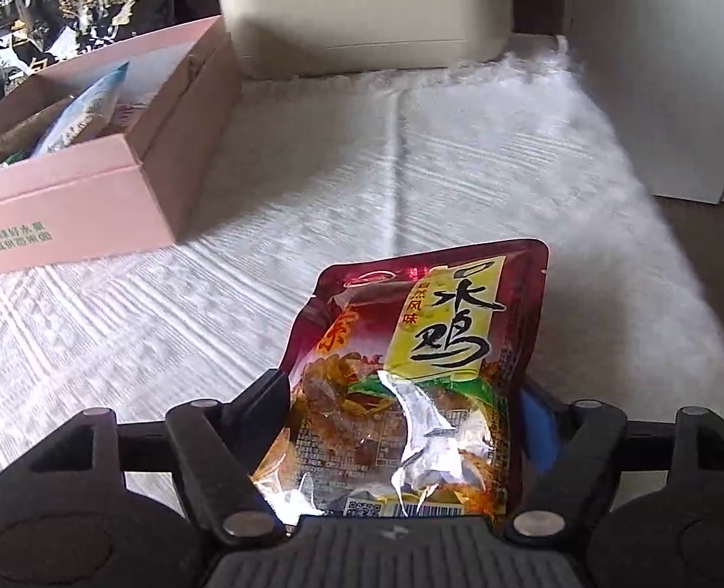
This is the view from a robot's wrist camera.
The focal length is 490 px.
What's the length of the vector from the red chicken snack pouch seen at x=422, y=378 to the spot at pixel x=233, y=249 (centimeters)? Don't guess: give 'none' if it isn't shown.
15 centimetres.
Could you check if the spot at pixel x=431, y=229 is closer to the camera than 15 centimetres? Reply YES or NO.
NO.
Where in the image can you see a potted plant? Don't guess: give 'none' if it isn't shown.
none
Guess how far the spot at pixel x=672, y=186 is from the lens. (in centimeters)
97 centimetres.
